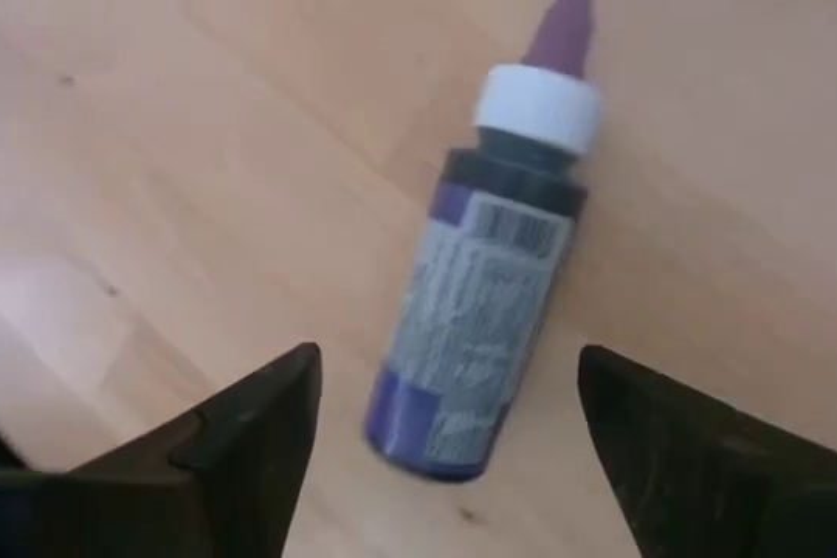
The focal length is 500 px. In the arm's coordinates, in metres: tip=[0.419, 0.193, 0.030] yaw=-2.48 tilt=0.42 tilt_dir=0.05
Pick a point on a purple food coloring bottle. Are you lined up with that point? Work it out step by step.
Purple food coloring bottle: pixel (479, 324)
Going straight down, the gripper lands at: (460, 363)
Gap right in the image ~ 0.004 m
Gap up in the image ~ 0.008 m
Image right, in the arm's axes = (cos(yaw), sin(yaw)) = (cos(-2.48), sin(-2.48)) = (-0.789, -0.614)
Image up, in the arm's axes = (-sin(yaw), cos(yaw)) = (0.614, -0.789)
Move = gap right * image right + gap up * image up = 0.004 * (-0.789, -0.614) + 0.008 * (0.614, -0.789) = (0.002, -0.009) m
Target = tip + move = (0.419, 0.193) + (0.002, -0.009) = (0.421, 0.184) m
Length of the move = sqrt(0.002**2 + (-0.009)**2) = 0.009 m
Lined up (within 0.02 m)? 0.009 < 0.02, so yes
